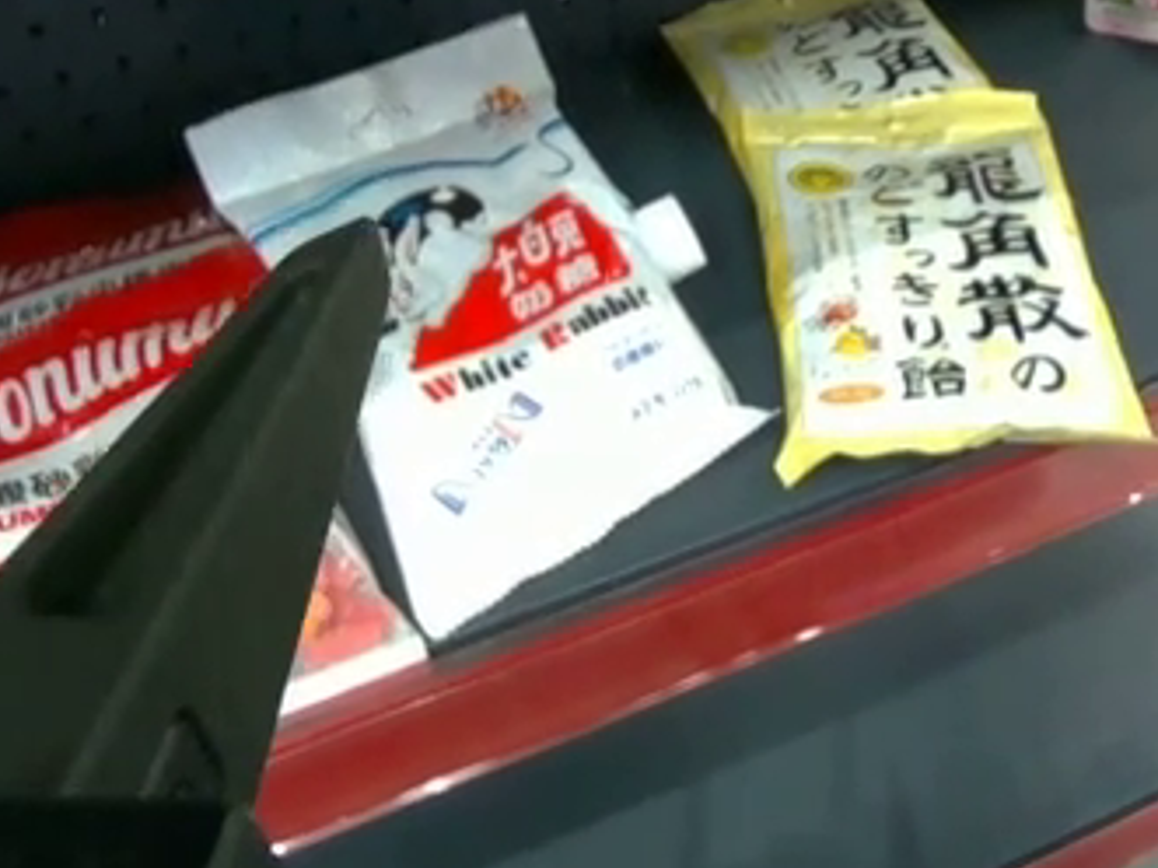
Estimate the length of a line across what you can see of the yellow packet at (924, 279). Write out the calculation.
Physical size ≈ 12.5 cm
Edges: (770, 299), (1086, 259)
Size in pixels = √((1086 - 770)² + (299 - 259)²) = 319 px
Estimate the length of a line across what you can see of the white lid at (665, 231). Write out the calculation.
Physical size ≈ 3.3 cm
Edges: (648, 203), (691, 275)
Size in pixels = √((691 - 648)² + (275 - 203)²) = 84 px
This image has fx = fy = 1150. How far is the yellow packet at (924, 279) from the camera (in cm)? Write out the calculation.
Depth = focal length · physical size / size in pixels = 1150 · 12.5 / 319 = 45.1 cm
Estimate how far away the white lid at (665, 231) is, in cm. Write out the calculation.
Depth = focal length · physical size / size in pixels = 1150 · 3.3 / 84 = 45.2 cm
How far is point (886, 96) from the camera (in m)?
0.53
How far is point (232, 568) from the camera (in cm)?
8.7
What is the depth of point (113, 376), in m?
0.38
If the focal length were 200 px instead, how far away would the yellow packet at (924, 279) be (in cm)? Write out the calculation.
Depth = focal length · physical size / size in pixels = 200 · 12.5 / 319 = 7.8 cm
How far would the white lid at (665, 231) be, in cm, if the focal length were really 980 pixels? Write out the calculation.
Depth = focal length · physical size / size in pixels = 980 · 3.3 / 84 = 38.5 cm
